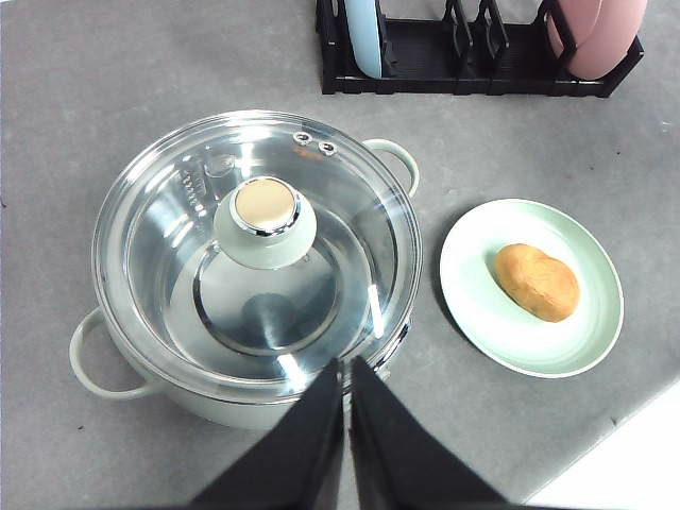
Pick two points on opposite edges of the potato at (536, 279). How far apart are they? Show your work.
True size ≈ 5.8 cm
Opposite edges: (522, 306), (549, 257)
Size in pixels = √((549 − 522)² + (306 − 257)²) = 56 px
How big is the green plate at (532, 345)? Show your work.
True size ≈ 20.6 cm
Opposite edges: (461, 218), (602, 358)
Size in pixels = √((602 − 461)² + (358 − 218)²) = 199 px
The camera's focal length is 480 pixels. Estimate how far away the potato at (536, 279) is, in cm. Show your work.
Distance from the camera = focal length × true size / size in pixels = 480 × 5.8 / 56 = 49.7 cm
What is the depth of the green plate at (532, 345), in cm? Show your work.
Distance from the camera = focal length × true size / size in pixels = 480 × 20.6 / 199 = 49.7 cm
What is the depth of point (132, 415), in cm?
43.9
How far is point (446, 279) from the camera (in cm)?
52.9
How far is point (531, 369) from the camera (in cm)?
49.9
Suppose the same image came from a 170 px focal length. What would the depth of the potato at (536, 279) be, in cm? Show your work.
Distance from the camera = focal length × true size / size in pixels = 170 × 5.8 / 56 = 17.6 cm
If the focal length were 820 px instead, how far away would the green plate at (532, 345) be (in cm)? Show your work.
Distance from the camera = focal length × true size / size in pixels = 820 × 20.6 / 199 = 84.9 cm
